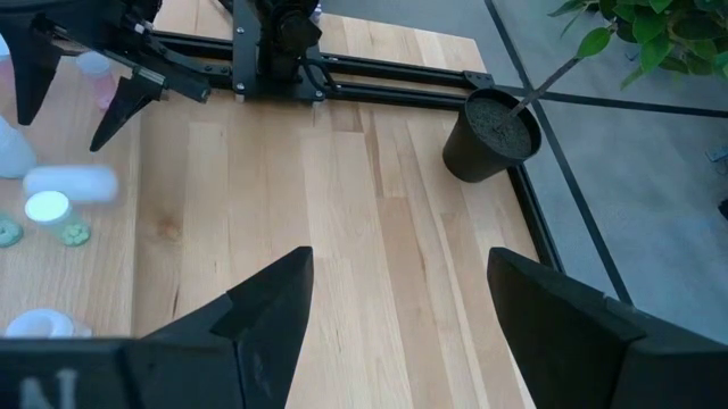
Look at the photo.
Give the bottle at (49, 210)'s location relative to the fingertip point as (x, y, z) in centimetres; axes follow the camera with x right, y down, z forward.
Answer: (-25.6, -1.3, 16.7)
